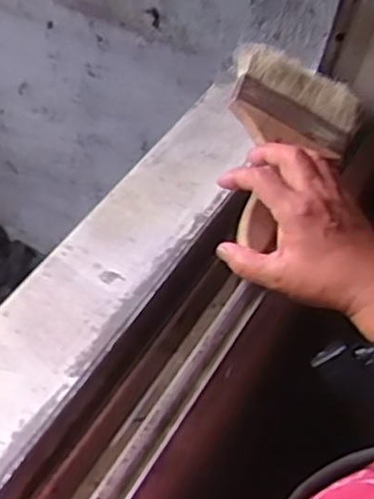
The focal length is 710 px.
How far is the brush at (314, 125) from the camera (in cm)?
61.0
